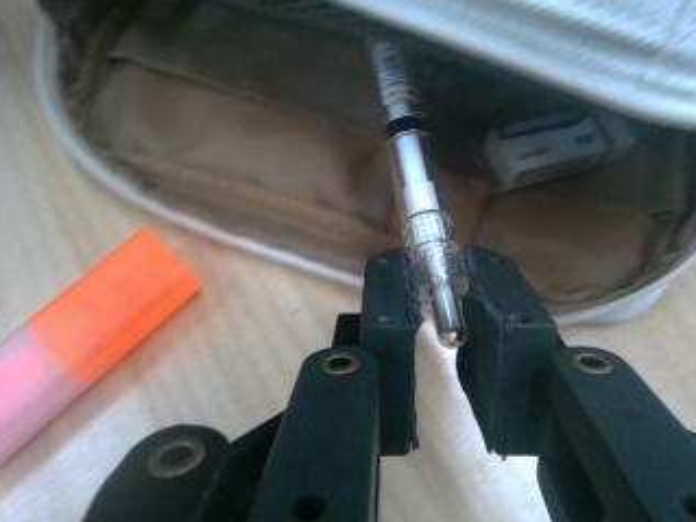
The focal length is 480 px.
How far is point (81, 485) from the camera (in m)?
0.126
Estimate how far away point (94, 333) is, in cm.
12.6
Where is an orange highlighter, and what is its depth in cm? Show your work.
Location: (64, 335)
Edges: (11, 337), (69, 403)
Size in pixels = √((69 − 11)² + (403 − 337)²) = 88 px
Actual size ≈ 2.3 cm
Depth = focal length × actual size / size in pixels = 480 × 2.3 / 88 = 12.5 cm
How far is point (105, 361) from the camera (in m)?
0.128
